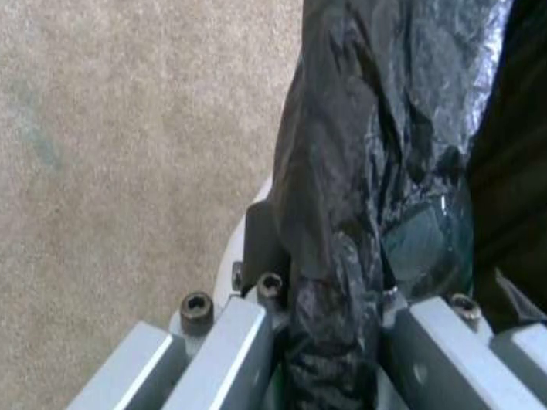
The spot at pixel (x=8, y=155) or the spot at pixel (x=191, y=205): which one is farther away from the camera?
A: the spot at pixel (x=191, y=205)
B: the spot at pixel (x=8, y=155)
A: the spot at pixel (x=191, y=205)
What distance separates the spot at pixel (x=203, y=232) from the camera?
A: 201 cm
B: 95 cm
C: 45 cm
C: 45 cm
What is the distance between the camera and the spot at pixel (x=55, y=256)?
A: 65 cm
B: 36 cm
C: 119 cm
B: 36 cm
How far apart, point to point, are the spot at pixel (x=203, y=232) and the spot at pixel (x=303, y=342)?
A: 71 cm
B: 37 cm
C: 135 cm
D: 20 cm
B: 37 cm
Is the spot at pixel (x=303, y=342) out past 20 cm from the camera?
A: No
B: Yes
A: No
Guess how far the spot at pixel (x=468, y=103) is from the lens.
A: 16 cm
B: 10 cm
B: 10 cm
